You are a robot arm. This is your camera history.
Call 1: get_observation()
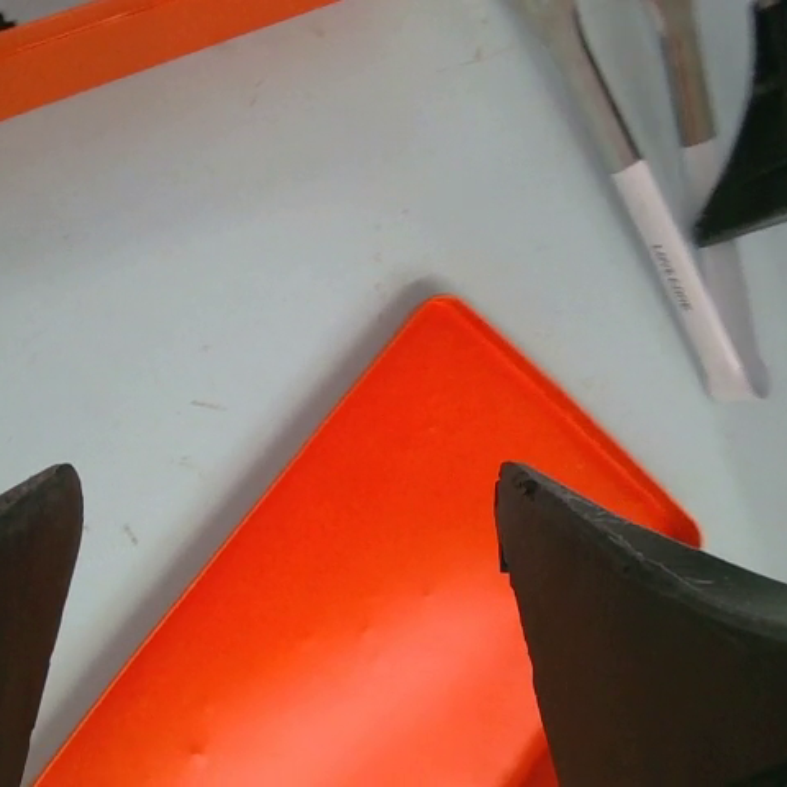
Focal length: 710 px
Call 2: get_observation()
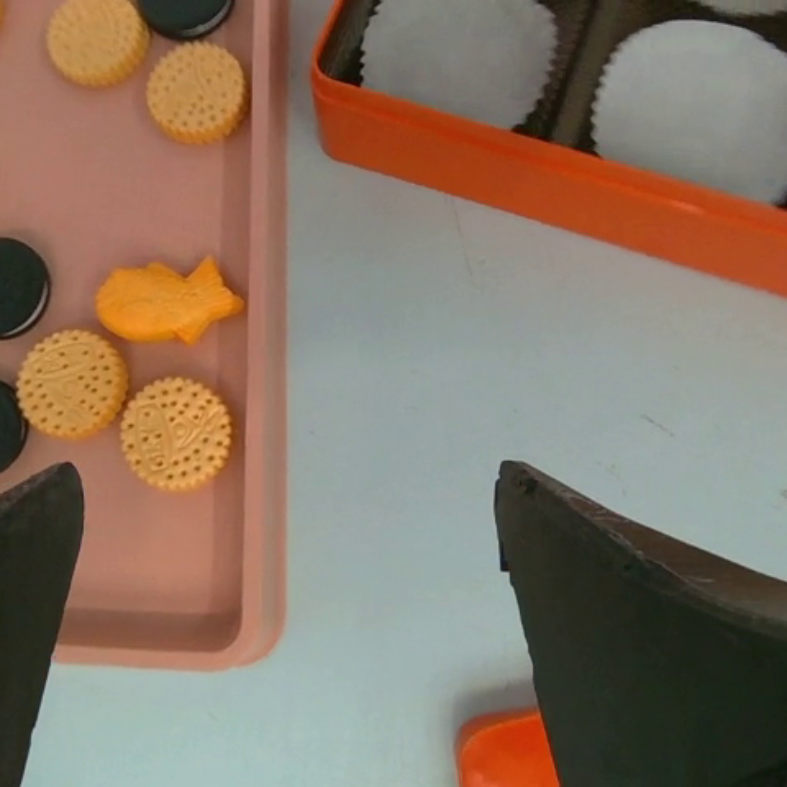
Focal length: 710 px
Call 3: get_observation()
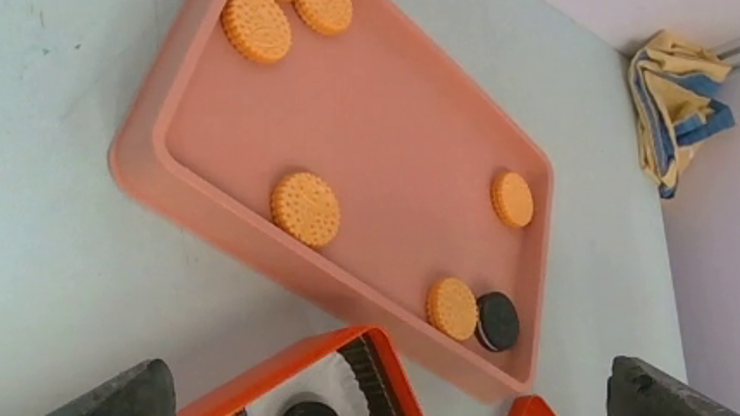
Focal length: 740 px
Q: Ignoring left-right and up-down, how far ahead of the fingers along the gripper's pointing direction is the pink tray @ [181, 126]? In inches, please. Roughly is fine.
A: 10 inches
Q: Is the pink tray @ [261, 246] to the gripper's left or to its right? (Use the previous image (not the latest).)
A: left
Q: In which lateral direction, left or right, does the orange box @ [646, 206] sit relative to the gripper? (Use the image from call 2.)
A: right
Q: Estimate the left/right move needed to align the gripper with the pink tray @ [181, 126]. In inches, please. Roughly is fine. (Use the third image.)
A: left by 5 inches
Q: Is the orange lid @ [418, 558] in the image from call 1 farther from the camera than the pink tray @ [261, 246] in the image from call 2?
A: yep
